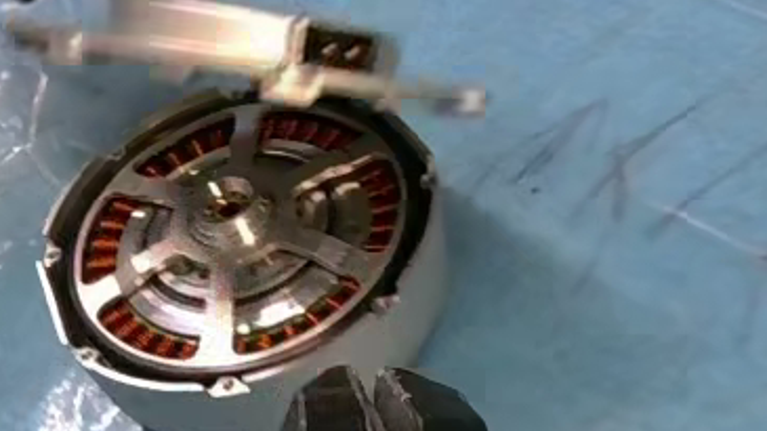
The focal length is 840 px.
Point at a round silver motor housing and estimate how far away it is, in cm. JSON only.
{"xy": [257, 247], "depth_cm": 18.2}
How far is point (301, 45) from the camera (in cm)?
14.6
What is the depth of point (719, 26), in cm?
23.7
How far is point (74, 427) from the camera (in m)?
0.208
